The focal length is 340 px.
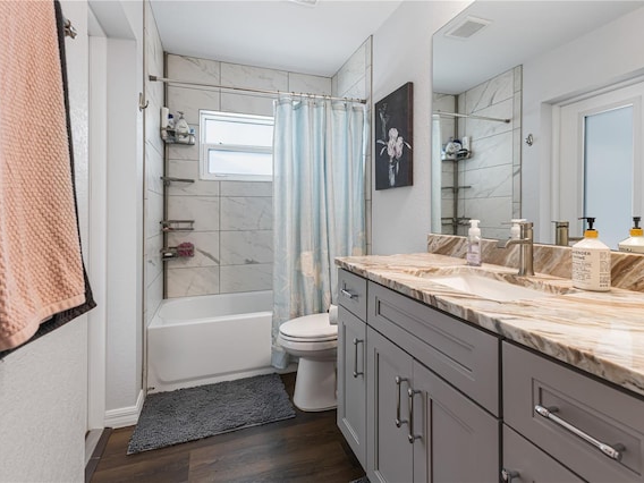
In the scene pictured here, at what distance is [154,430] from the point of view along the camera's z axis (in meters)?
1.73

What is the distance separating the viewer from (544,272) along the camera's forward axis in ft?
3.99

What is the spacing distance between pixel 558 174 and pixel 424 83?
0.95m

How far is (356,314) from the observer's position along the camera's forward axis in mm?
1387

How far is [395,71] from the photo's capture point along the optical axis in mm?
2149

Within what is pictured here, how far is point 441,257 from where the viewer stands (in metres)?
1.67

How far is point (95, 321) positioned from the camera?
1.71m

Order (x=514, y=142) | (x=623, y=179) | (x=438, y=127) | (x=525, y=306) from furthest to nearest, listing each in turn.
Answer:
(x=438, y=127)
(x=514, y=142)
(x=623, y=179)
(x=525, y=306)

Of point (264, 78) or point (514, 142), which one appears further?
point (264, 78)

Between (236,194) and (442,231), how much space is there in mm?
1818

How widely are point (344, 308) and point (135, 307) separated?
3.65 feet

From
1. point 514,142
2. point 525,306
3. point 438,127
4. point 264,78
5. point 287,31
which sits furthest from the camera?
point 264,78

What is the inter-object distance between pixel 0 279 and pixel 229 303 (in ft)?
8.23

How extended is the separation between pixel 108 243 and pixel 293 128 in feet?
4.34

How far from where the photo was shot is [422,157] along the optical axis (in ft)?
6.28

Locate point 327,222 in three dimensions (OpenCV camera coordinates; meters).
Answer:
(0.04, -0.13, 2.38)

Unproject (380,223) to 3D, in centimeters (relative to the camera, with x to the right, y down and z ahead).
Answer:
(41, -12, 239)

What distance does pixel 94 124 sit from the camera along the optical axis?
1.69 meters

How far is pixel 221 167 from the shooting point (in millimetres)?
2930

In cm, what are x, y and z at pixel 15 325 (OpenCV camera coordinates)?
(-42, 11, 47)

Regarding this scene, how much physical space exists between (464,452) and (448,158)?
135 cm

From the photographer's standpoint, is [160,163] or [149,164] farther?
[160,163]

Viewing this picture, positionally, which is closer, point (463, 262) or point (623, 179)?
point (623, 179)
